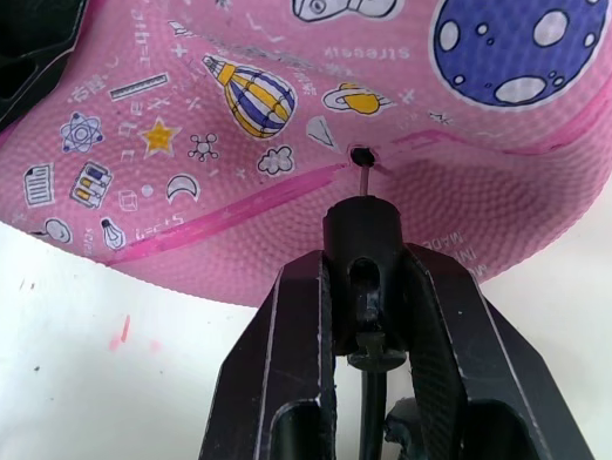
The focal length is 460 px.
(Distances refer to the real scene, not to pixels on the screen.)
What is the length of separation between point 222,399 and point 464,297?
0.040 m

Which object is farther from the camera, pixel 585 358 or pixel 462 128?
pixel 585 358

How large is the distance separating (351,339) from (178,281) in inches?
2.26

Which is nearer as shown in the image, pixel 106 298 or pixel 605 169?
pixel 605 169

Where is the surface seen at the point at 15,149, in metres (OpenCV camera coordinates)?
(-0.074, -0.020, 0.117)

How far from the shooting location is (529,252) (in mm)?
103

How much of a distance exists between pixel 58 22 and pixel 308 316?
0.090 m

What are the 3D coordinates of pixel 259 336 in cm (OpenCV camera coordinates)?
(-0.7, 1.6, 7.0)

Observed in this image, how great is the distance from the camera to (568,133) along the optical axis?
67 mm

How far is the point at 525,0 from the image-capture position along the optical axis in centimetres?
6.0

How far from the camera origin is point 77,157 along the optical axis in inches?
4.64

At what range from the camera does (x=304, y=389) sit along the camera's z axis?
6.1 cm

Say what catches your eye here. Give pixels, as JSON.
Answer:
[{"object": "needle", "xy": [364, 183]}]

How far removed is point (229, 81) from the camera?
11.2 cm

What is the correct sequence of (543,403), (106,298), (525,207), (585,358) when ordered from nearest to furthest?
(543,403) < (525,207) < (585,358) < (106,298)

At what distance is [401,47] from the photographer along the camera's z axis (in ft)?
0.216

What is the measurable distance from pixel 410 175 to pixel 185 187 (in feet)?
0.185

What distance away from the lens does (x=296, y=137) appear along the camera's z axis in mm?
113
